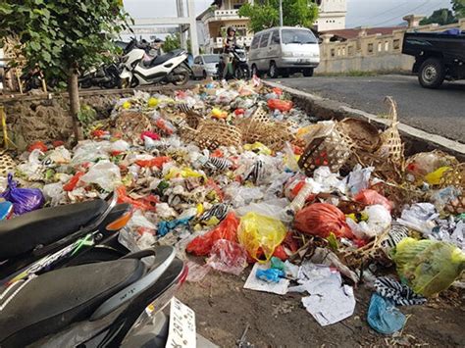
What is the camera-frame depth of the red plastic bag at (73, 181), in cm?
363.9
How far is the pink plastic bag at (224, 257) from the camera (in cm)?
256.4
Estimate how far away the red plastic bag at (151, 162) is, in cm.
410.9
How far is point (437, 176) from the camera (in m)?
3.293
